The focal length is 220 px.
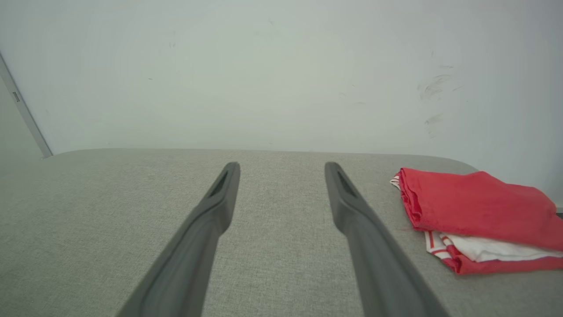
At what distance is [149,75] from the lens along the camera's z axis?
67.9 cm

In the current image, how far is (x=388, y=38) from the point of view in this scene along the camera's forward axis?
53.6 cm

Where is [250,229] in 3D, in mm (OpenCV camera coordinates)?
(-38, 97, 281)

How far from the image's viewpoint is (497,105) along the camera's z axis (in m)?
0.56

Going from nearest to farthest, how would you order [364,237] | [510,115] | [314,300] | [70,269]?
1. [364,237]
2. [314,300]
3. [70,269]
4. [510,115]

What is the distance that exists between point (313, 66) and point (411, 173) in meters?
0.40

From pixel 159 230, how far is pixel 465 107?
773 mm

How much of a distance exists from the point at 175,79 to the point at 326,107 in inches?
18.79

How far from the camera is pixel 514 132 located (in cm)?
58.2

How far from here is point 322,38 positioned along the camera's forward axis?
0.56m

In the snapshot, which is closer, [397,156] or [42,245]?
[42,245]

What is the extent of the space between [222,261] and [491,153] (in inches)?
31.77

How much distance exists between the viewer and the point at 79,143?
855mm

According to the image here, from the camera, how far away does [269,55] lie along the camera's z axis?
59.8cm

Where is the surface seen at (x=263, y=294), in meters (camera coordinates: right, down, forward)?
(-0.015, 0.137, 0.208)

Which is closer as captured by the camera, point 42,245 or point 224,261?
point 224,261

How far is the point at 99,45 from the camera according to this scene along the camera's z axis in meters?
0.66

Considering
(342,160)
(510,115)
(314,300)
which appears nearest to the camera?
(314,300)

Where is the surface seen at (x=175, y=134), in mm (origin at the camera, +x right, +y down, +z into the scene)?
(-368, -74, 758)

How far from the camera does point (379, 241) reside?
0.07m

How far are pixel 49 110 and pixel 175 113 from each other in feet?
1.84

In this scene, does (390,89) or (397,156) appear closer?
(397,156)

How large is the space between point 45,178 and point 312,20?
72.0cm
